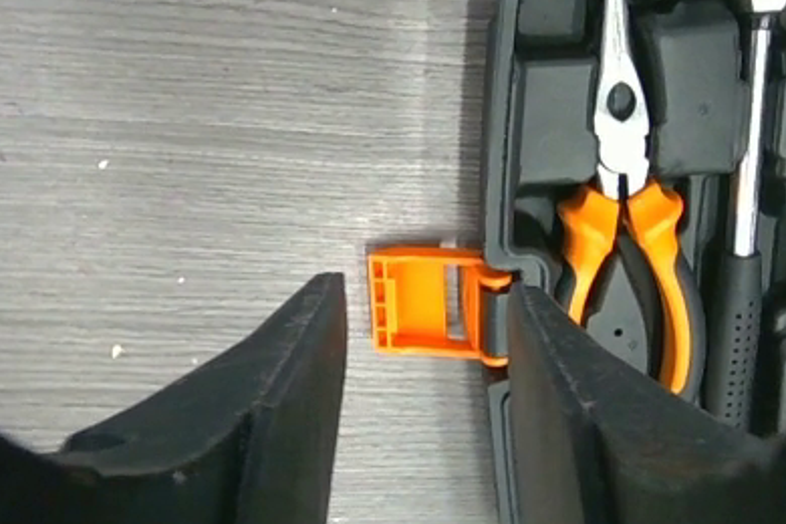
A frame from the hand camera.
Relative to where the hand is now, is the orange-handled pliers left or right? Right
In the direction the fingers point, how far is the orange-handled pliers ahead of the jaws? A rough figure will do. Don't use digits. Three inches
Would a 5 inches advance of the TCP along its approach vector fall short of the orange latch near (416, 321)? No
